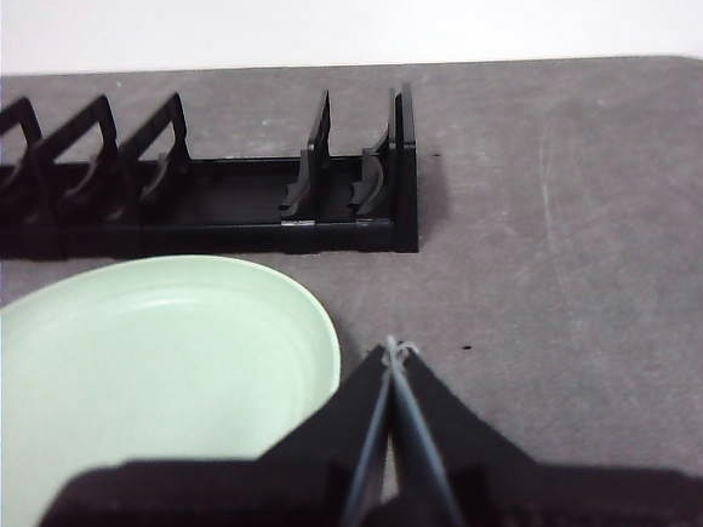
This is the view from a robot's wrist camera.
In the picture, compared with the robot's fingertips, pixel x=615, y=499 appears lower.
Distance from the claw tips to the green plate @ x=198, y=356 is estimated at 19.4 centimetres.
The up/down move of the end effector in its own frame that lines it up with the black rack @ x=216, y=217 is 5.1 centimetres down.
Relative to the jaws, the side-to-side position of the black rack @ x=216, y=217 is 13.3 centimetres to the left.
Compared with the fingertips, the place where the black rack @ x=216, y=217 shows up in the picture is higher.
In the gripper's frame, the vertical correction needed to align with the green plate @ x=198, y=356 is 8.6 centimetres down.
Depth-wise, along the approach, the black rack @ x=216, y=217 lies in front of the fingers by 27.2 centimetres.
